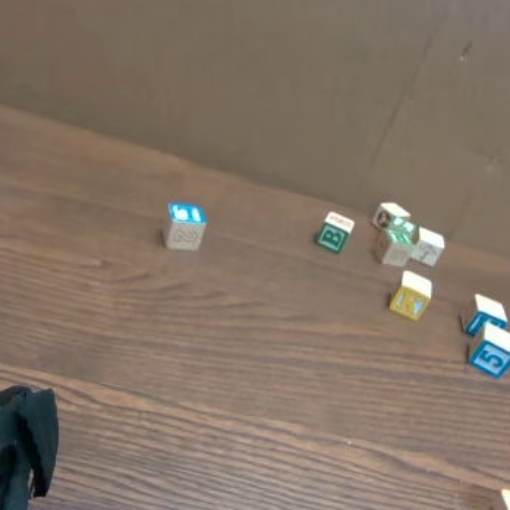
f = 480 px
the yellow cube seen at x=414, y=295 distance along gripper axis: 12.2 inches
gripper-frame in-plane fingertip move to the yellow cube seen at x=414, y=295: right by 5.1 inches and down by 6.5 inches
